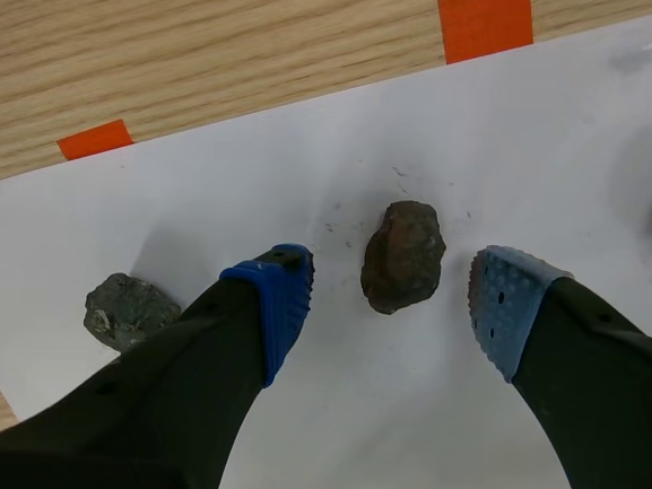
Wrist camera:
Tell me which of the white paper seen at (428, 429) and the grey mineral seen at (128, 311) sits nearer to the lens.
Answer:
The grey mineral, by the look of it.
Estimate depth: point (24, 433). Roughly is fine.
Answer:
Approximately 6 cm.
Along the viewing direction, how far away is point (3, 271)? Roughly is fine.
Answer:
14 cm, roughly.
